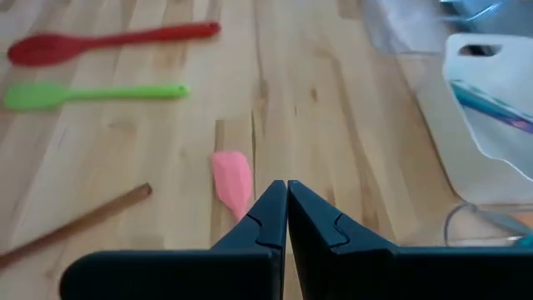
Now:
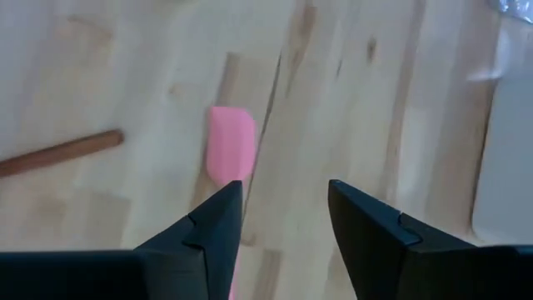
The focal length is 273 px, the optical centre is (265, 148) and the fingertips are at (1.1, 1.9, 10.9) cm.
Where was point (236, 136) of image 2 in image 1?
[234, 170]
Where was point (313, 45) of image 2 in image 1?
[272, 101]
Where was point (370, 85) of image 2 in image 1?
[322, 115]
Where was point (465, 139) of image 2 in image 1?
[413, 132]
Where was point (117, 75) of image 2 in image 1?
[142, 150]
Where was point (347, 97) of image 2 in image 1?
[308, 127]
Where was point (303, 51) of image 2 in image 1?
[266, 106]
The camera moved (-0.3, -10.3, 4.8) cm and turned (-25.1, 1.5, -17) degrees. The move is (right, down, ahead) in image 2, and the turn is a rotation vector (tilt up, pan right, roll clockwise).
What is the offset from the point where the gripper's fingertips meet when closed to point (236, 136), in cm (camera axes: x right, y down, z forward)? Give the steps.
Match in image 1: (234, 170)
Lens distortion: small
Corrected for the turn = (234, 170) rotated by (25.1, -1.5, 17) degrees = (238, 35)
Parallax in y = 35 - 136 = -101 px
Pixels from centre = 35 - 148 = -113 px
Depth = (focal length * move down - pixels from centre * move ahead) / parallax = (273 * (-10.3) - (-113) * 4.8) / (-101) = (-2811.9 - (-542.4)) / (-101) = -2269.5 / (-101) = 22.5 cm
Right of the camera = (x - centre x) * depth / focal length = (236 - 265) * 22.5 / 273 = -2.4 cm
Down from the camera = (y - centre y) * depth / focal length = (136 - 148) * 22.5 / 273 = -1.0 cm
Offset = (right, down, depth) - fingertips = (-2.4, -1.0, 22.5) - (1.1, 1.9, 10.9) = (-3.5, -2.9, 11.6) cm
If I closed now, would that point be between the fingertips? no
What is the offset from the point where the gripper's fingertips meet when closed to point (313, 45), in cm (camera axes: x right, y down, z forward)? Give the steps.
Match in image 1: (272, 101)
Lens distortion: small
Corrected for the turn = (272, 101) rotated by (25.1, -1.5, 17) degrees = (302, -36)
Parallax in y = -36 - 45 = -81 px
Pixels from centre = -36 - 148 = -184 px
Depth = (focal length * move down - pixels from centre * move ahead) / parallax = (273 * (-10.3) - (-184) * 4.8) / (-81) = (-2811.9 - (-883.2)) / (-81) = -1928.7 / (-81) = 23.8 cm
Right of the camera = (x - centre x) * depth / focal length = (313 - 265) * 23.8 / 273 = 4.2 cm
Down from the camera = (y - centre y) * depth / focal length = (45 - 148) * 23.8 / 273 = -9.0 cm
Offset = (right, down, depth) - fingertips = (4.2, -9.0, 23.8) - (1.1, 1.9, 10.9) = (3.1, -10.9, 12.9) cm
If I closed now, would that point be between the fingertips? no
